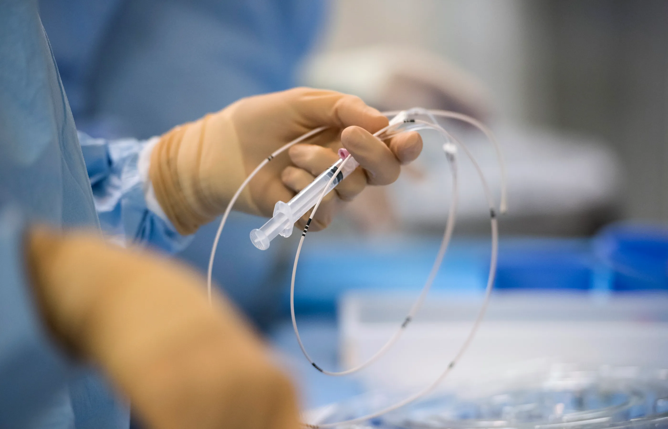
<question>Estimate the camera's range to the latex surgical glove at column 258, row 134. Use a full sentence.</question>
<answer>The latex surgical glove at column 258, row 134 is at a depth of 42.3 centimetres.</answer>
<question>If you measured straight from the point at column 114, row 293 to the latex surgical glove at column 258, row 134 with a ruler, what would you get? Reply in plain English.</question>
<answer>Straight-line distance, the point at column 114, row 293 to the latex surgical glove at column 258, row 134: 20.2 centimetres.</answer>
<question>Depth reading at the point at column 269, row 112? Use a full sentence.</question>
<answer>The camera is separated from the point at column 269, row 112 by 41.3 centimetres.</answer>
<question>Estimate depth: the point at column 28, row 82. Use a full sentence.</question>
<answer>The distance between the lens and the point at column 28, row 82 is 32.1 centimetres.</answer>
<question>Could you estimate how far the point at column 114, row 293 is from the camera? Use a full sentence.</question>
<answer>Relative to the camera, the point at column 114, row 293 sits at a depth of 24.4 centimetres.</answer>
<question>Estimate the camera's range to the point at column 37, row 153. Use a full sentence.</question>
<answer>The z-distance from the camera to the point at column 37, row 153 is 31.4 centimetres.</answer>
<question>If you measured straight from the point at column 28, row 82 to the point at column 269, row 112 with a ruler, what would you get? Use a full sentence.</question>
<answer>The distance of the point at column 28, row 82 from the point at column 269, row 112 is about 14.8 centimetres.</answer>
